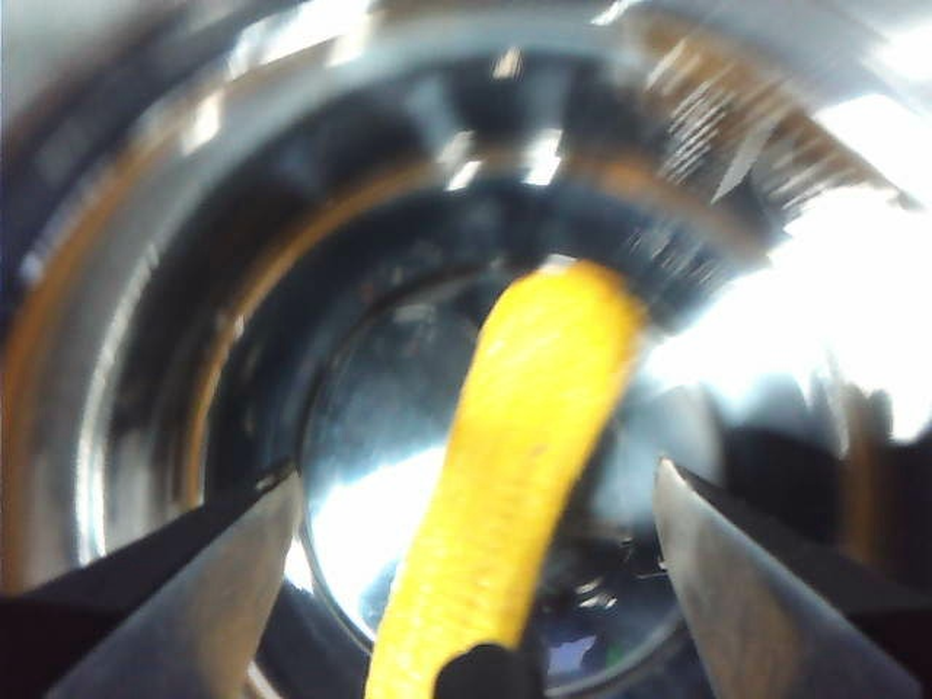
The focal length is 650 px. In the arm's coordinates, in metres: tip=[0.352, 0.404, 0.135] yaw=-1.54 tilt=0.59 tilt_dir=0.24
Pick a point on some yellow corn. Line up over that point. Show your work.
Yellow corn: pixel (517, 439)
Going straight down, the gripper lands at: (488, 475)
Error right in the image ~ 0.007 m
Error up in the image ~ 0.009 m
Image right, in the arm's axes = (cos(yaw), sin(yaw)) = (cos(-1.54), sin(-1.54)) = (0.031, -1.000)
Image up, in the arm's axes = (-sin(yaw), cos(yaw)) = (1.000, 0.031)
Move = error right * image right + error up * image up = 0.007 * (0.031, -1.000) + 0.009 * (1.000, 0.031) = (0.009, -0.007) m
New position = tip + move = (0.352, 0.404) + (0.009, -0.007) = (0.361, 0.397) m
Length of the move = sqrt(0.009**2 + (-0.007)**2) = 0.011 m
Already lined up (within 0.02 m)? 0.011 < 0.02, so yes
